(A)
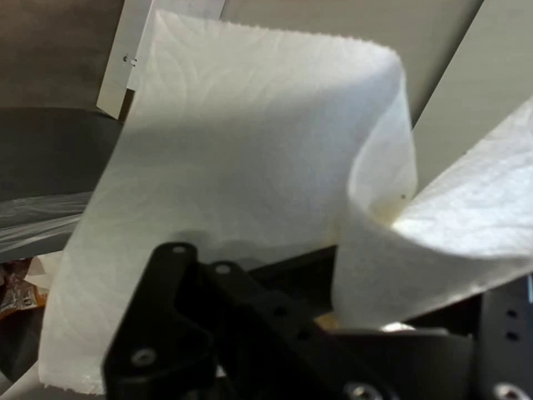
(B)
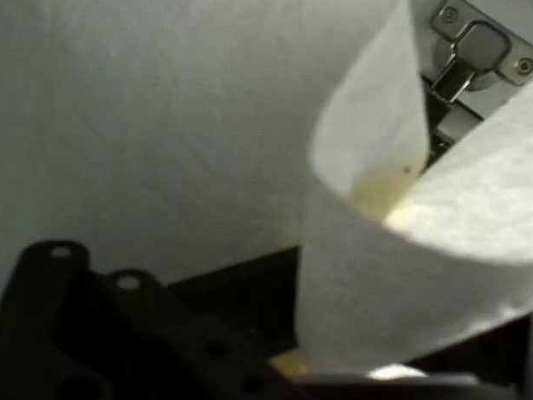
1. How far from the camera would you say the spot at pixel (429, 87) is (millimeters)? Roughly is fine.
Roughly 351 millimeters.
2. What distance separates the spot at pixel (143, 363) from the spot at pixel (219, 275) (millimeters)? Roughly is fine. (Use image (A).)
Roughly 36 millimeters.
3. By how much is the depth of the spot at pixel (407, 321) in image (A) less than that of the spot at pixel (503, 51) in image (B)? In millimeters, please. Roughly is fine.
228 millimeters.
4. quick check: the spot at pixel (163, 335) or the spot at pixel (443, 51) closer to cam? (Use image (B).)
The spot at pixel (163, 335).
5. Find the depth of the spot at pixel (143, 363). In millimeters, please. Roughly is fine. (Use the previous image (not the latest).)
Roughly 83 millimeters.
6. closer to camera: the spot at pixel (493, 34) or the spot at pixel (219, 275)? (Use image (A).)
The spot at pixel (219, 275).
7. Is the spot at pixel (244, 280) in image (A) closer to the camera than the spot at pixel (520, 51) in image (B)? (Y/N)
Y.
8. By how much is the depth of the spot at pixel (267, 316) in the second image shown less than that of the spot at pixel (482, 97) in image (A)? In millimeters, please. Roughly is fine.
246 millimeters.
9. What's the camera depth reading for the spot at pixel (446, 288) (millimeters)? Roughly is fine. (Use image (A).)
Roughly 108 millimeters.
